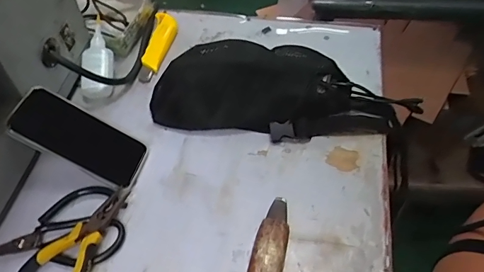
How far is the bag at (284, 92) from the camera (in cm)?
60.4
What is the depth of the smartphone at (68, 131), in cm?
53.2
